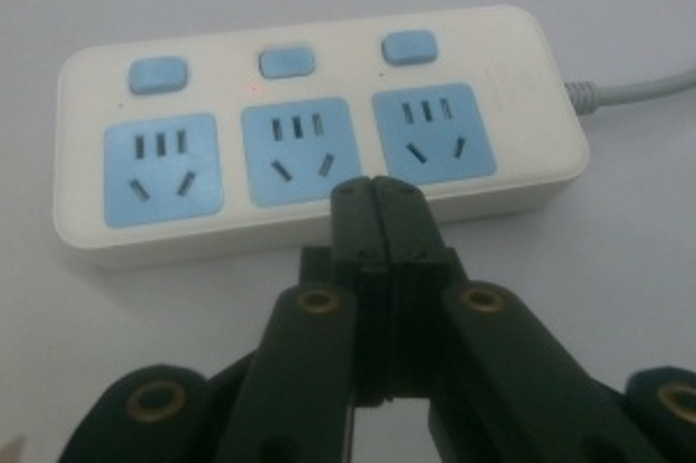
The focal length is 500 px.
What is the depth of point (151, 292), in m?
0.165
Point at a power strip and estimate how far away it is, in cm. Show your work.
Location: (218, 126)
Opposite edges: (57, 164), (569, 103)
Apparent size = √((569 − 57)² + (164 − 103)²) = 516 px
Physical size ≈ 16.3 cm
Distance from the camera = focal length × physical size ÷ apparent size = 500 × 16.3 ÷ 516 = 15.8 cm
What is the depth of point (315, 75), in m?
0.166
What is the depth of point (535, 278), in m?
0.173
